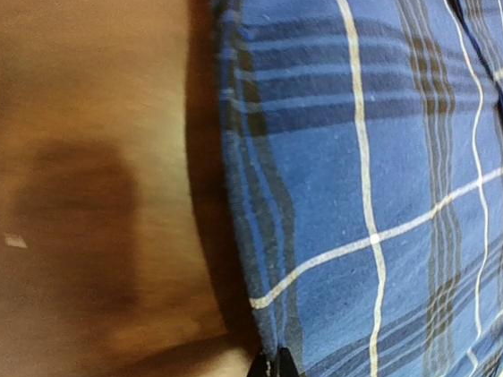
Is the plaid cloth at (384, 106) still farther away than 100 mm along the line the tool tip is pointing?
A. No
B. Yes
A.
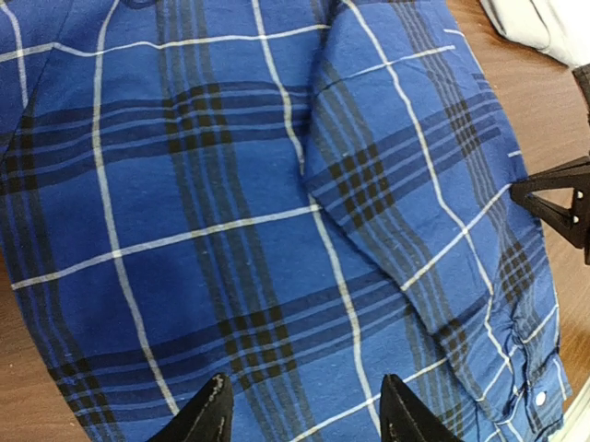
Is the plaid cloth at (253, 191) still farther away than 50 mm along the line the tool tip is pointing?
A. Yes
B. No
A.
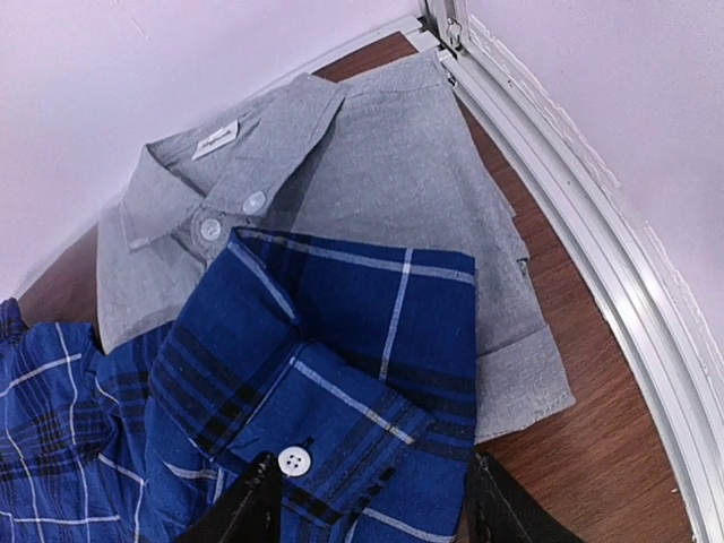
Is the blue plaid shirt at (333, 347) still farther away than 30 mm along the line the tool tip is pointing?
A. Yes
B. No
A.
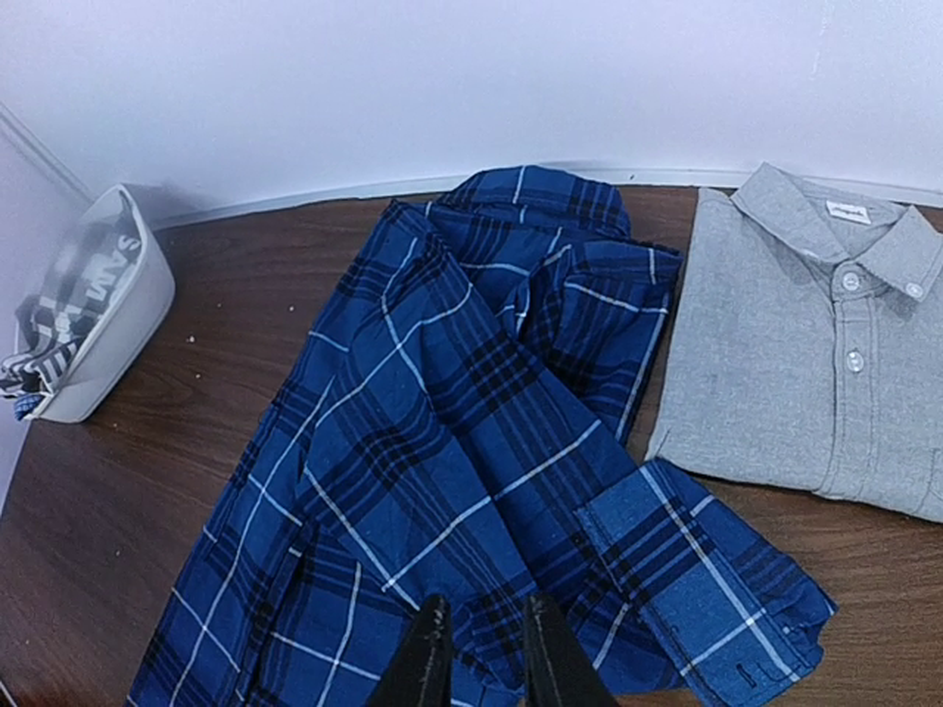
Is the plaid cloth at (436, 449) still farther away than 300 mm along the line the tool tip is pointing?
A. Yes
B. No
B.
